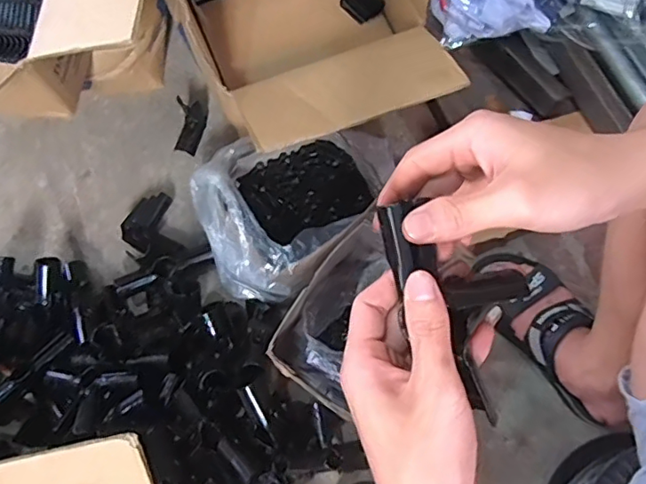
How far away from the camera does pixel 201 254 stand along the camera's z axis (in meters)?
0.755

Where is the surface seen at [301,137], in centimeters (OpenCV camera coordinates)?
(-2.3, -11.7, 61.1)

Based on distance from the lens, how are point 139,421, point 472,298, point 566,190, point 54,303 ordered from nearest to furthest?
point 566,190, point 472,298, point 139,421, point 54,303

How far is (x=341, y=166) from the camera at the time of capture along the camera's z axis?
77.5 centimetres

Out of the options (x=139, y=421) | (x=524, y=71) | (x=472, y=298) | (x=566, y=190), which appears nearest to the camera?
(x=566, y=190)

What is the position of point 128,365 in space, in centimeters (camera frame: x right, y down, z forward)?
(-23.0, 14.5, 67.8)

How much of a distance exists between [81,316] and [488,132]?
568 millimetres

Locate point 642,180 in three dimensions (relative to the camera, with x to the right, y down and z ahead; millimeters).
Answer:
(167, -32, 282)

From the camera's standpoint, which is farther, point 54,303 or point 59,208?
point 59,208

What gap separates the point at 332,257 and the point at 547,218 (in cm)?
42.8

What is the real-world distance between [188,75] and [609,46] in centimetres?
62.0

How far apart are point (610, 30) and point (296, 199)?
0.505 meters

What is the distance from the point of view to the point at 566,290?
730 mm

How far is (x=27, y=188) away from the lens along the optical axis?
798mm

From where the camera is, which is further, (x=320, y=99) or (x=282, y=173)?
(x=282, y=173)

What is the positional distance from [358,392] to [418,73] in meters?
0.453

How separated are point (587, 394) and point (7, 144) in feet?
2.780

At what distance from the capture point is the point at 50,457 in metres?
0.514

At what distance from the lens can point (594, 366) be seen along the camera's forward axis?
0.618 meters

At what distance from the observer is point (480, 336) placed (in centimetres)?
35.5

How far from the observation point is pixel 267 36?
0.812 meters

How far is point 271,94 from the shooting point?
0.651 m

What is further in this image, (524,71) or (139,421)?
(524,71)
